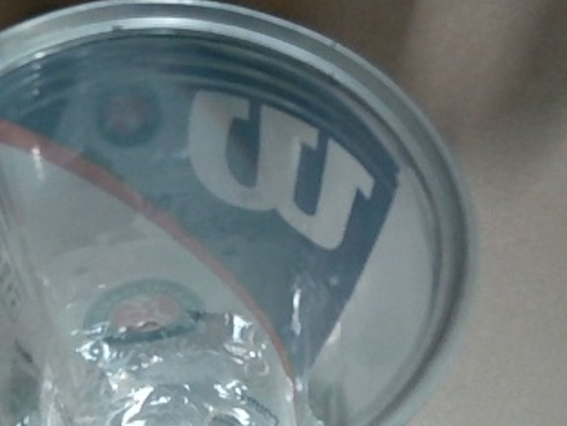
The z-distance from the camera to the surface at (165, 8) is 10.6 centimeters.
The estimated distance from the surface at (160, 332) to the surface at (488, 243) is 7.3 centimeters.
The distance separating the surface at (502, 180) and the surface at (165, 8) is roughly 7.4 centimeters.
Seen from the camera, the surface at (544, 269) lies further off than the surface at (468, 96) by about 4.4 centimeters.
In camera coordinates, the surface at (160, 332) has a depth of 14.0 centimeters.
